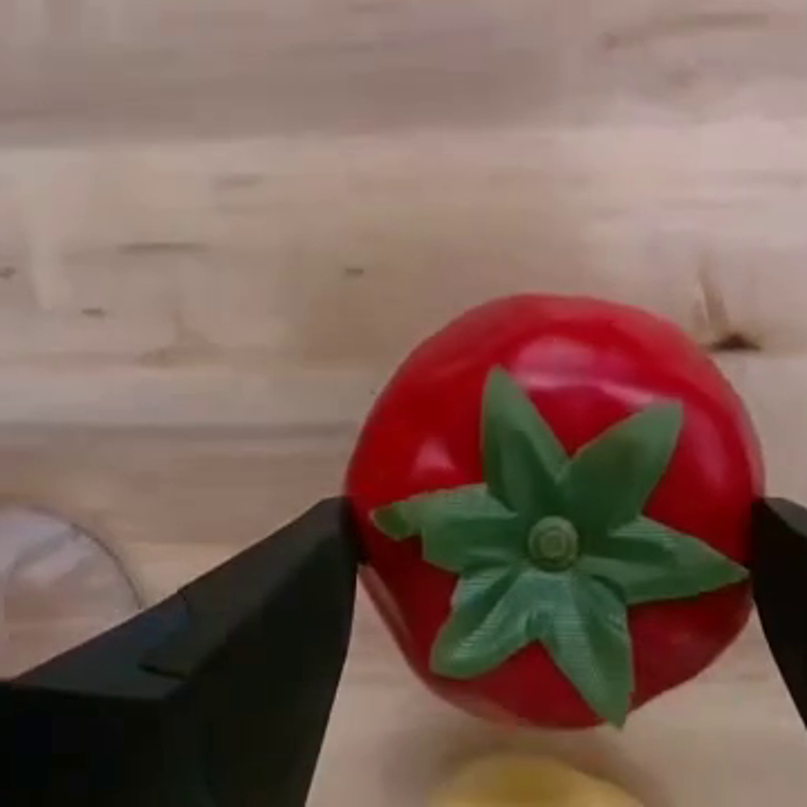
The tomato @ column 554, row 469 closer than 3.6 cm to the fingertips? yep
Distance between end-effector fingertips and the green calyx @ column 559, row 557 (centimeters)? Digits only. 1.4
